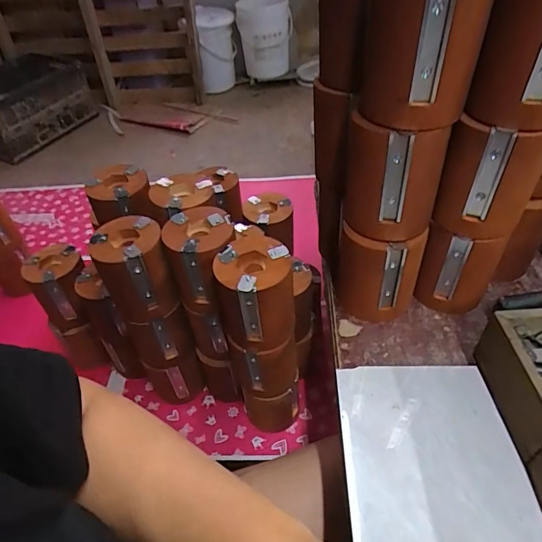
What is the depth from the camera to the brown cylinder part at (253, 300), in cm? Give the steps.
Edge pixels: (256, 236), (256, 350)
True size across the line of sight ≈ 12.5 cm
Apparent size = 350 − 236 = 114 px
Focal length ≈ 420 px
Depth = focal length × true size ÷ apparent size = 420 × 12.5 ÷ 114 = 46.1 cm
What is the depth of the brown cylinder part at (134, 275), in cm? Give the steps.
Edge pixels: (117, 218), (150, 320)
True size across the line of sight ≈ 12.7 cm
Apparent size = √((150 − 117)² + (320 − 218)²) = 107 px
Depth = focal length × true size ÷ apparent size = 420 × 12.7 ÷ 107 = 49.9 cm
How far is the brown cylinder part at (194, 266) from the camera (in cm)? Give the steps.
Edge pixels: (197, 207), (197, 312)
True size across the line of sight ≈ 12.5 cm
Apparent size = 312 − 207 = 105 px
Depth = focal length × true size ÷ apparent size = 420 × 12.5 ÷ 105 = 50.0 cm
